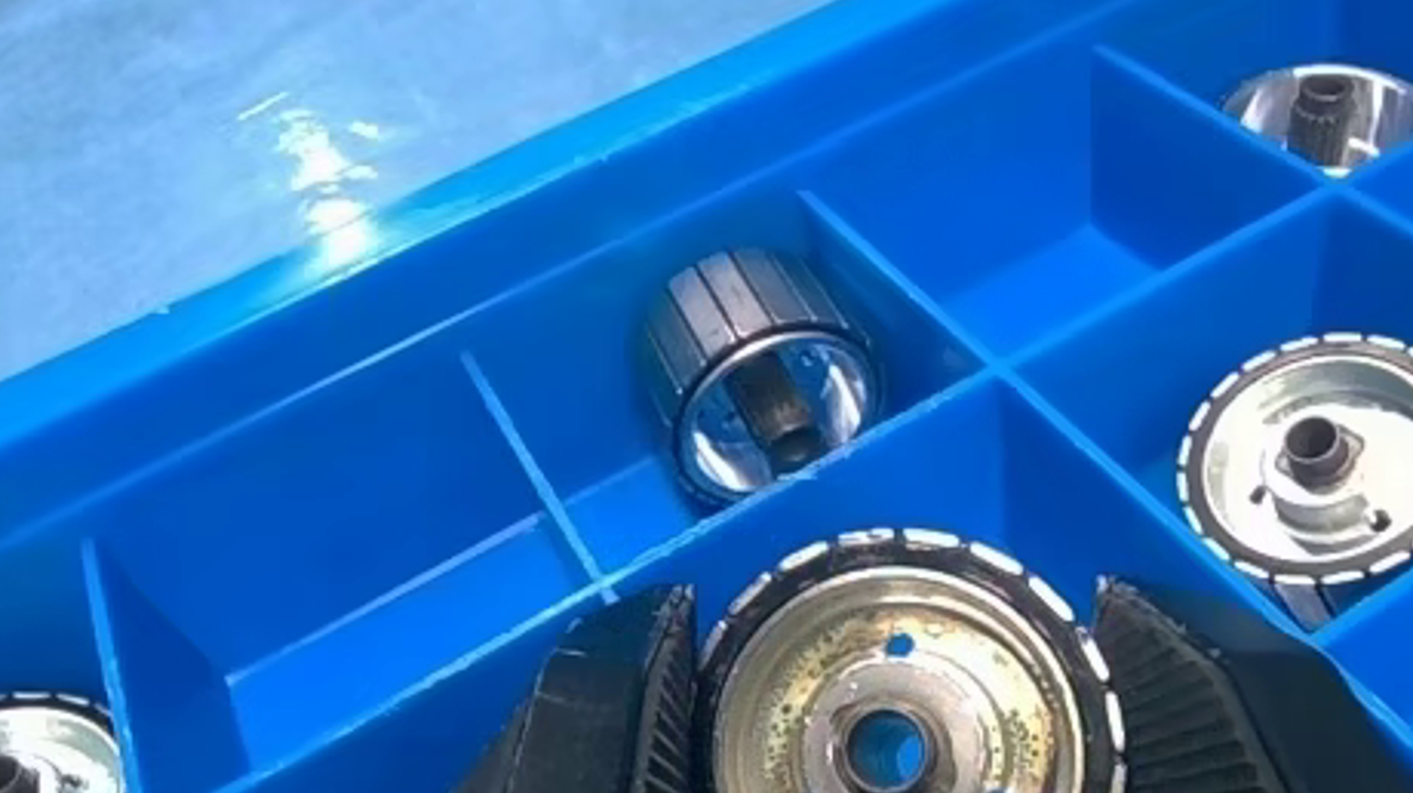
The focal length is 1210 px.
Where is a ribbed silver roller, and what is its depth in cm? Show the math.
Pixel: (760, 370)
Edge pixels: (657, 411), (847, 316)
Span in the image = √((847 − 657)² + (411 − 316)²) = 212 px
Physical span ≈ 2.9 cm
Distance from the camera = focal length × physical span / span in the image = 1210 × 2.9 / 212 = 16.6 cm
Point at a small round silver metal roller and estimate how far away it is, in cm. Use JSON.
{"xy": [910, 733], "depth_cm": 9.6}
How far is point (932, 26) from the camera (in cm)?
17.0
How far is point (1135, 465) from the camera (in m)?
0.168
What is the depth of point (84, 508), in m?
0.151
